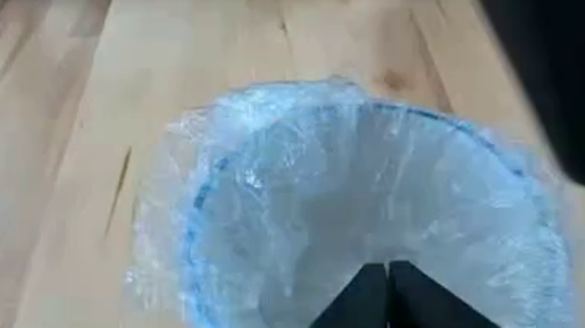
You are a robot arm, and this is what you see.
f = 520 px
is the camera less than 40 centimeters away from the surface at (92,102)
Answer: yep
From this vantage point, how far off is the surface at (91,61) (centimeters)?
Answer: 34.1
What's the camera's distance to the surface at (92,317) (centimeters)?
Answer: 21.9
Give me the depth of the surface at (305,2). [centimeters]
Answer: 37.1
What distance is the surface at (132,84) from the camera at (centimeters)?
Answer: 32.2
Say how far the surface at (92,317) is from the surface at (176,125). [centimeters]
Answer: 11.5
